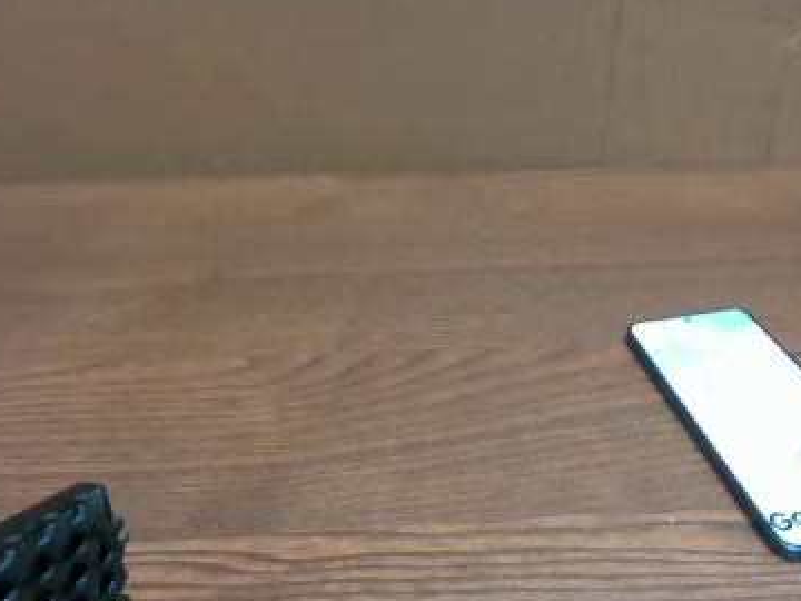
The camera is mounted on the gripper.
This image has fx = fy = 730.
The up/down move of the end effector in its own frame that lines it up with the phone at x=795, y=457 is 14.4cm down.
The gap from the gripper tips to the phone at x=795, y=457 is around 27.3cm.
